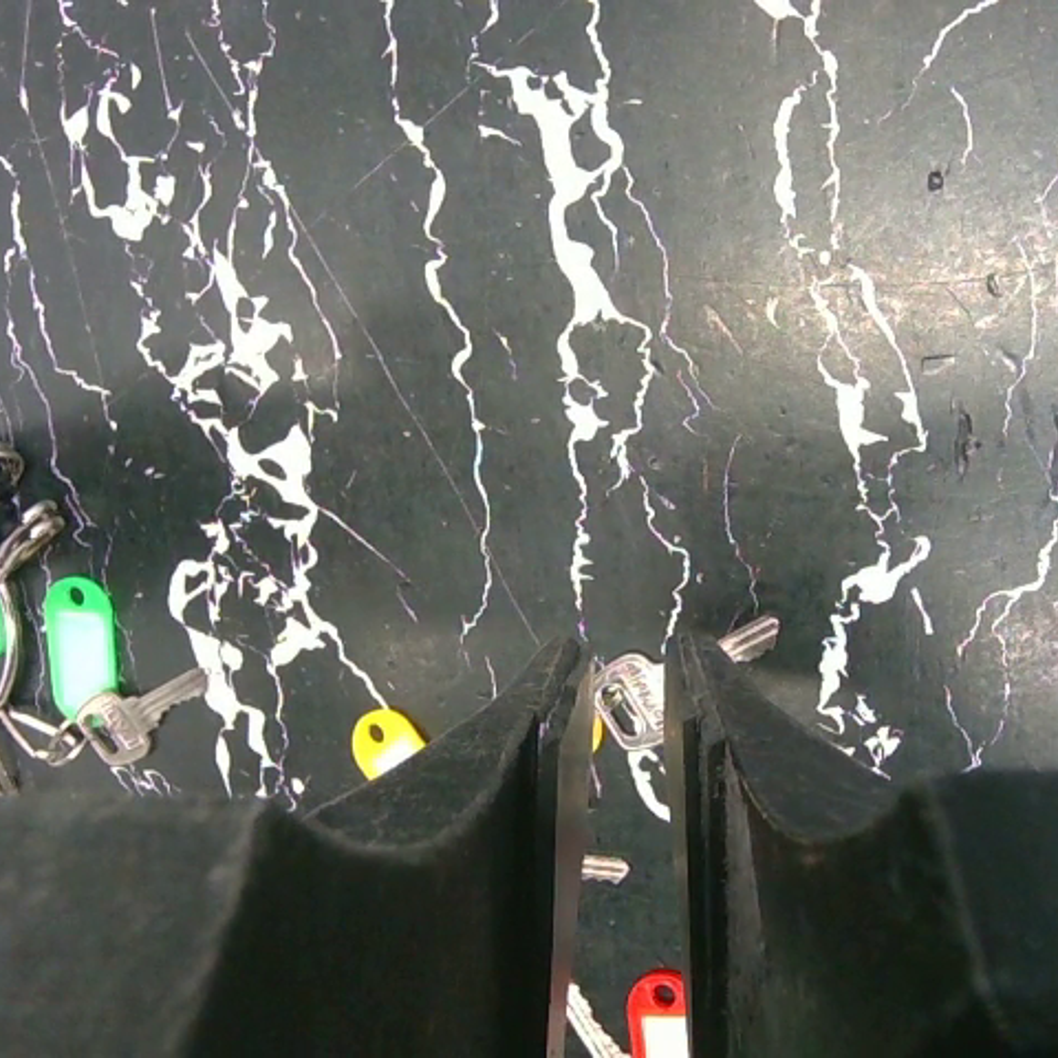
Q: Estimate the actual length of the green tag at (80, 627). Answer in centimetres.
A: about 4.0 cm
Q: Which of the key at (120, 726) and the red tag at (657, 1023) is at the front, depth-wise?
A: the red tag
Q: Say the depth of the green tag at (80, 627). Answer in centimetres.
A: about 26.5 cm
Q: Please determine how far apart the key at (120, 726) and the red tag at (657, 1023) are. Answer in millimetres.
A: about 186 mm
